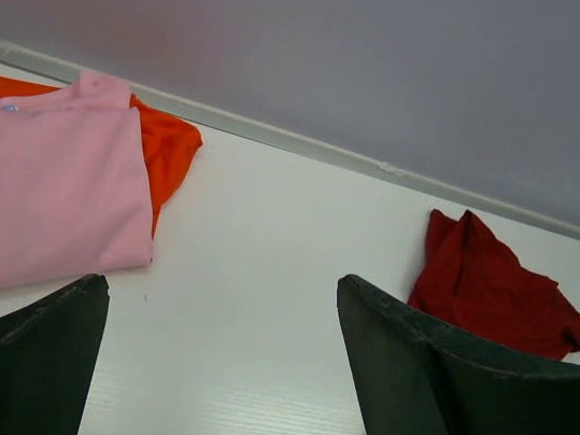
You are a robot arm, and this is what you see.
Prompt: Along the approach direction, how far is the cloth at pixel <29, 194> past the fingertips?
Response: 187 millimeters

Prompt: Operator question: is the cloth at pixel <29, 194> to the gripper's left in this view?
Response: yes

